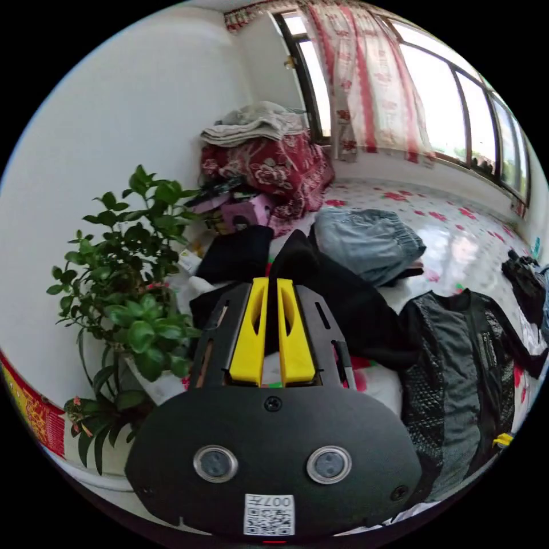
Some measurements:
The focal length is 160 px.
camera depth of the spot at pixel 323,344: 7.3 cm
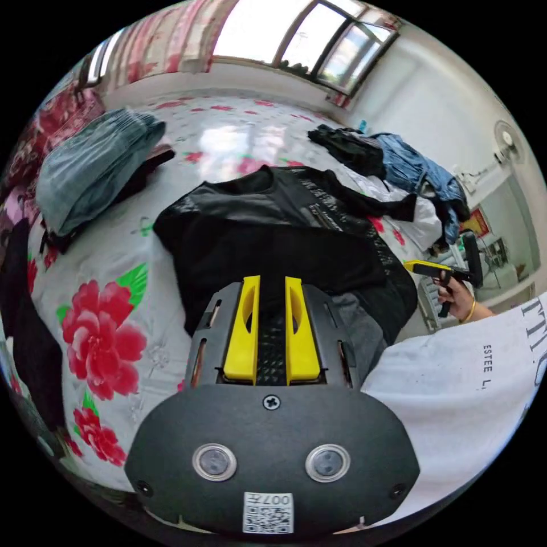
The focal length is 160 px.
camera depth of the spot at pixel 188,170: 31.9 cm
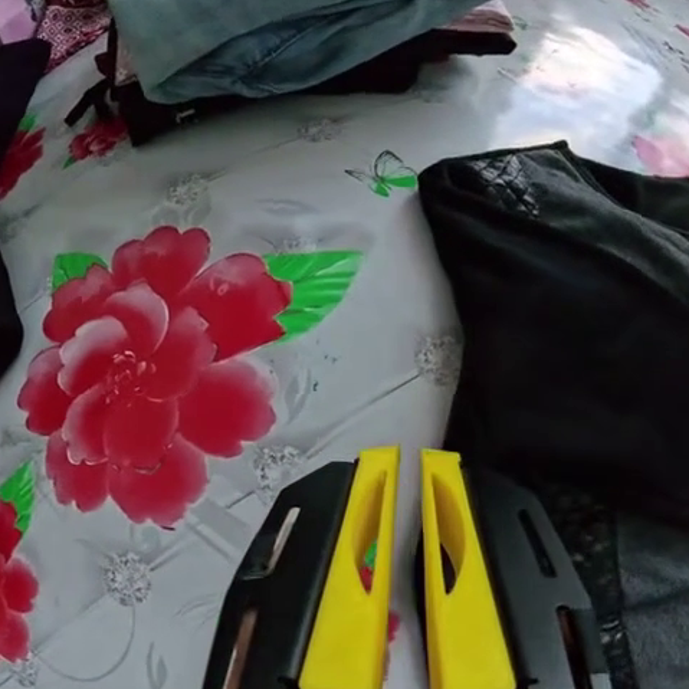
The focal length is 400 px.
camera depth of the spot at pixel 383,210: 29.0 cm
